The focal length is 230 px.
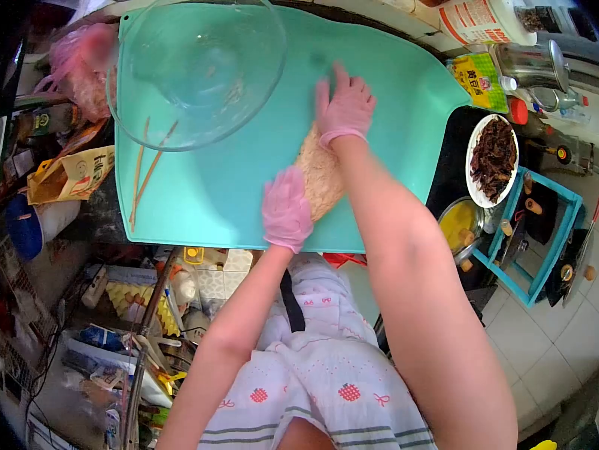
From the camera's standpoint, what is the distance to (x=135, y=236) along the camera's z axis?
413mm

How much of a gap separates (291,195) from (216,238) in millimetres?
183

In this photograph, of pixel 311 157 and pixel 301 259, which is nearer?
pixel 311 157

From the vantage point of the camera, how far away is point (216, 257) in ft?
3.58

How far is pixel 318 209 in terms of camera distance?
417 millimetres

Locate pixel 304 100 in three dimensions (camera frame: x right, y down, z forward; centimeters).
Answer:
(0.7, -22.2, 37.0)

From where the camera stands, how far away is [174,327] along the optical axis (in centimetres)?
81.6

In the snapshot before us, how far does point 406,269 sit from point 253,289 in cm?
24.4

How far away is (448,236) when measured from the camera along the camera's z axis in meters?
0.51

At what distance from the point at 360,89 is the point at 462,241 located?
1.447 feet

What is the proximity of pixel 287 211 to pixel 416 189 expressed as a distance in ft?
0.98

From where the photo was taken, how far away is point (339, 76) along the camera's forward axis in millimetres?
329

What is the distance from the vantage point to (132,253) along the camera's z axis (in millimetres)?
848

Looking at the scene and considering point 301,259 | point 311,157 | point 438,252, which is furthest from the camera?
point 301,259

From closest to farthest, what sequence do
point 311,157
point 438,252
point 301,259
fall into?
point 438,252, point 311,157, point 301,259

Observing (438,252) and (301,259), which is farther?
(301,259)

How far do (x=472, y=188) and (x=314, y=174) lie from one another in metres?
0.35

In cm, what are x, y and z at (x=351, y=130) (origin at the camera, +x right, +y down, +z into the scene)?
(8.4, -15.7, 35.4)

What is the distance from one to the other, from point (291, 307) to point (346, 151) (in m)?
0.31

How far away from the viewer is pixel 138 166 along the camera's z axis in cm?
36.1

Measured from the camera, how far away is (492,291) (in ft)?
2.14

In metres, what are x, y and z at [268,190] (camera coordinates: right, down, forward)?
(-0.056, -0.063, 0.415)
